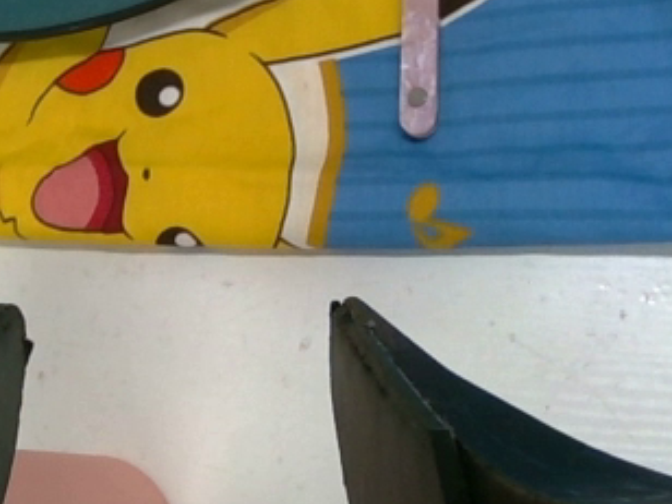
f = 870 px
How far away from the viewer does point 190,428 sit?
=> Roughly 30 cm.
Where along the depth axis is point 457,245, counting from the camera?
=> Roughly 27 cm.
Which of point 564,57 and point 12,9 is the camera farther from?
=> Point 12,9.
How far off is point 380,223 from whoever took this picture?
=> Roughly 28 cm.
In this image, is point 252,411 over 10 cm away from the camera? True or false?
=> True.
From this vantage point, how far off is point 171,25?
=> Roughly 31 cm.
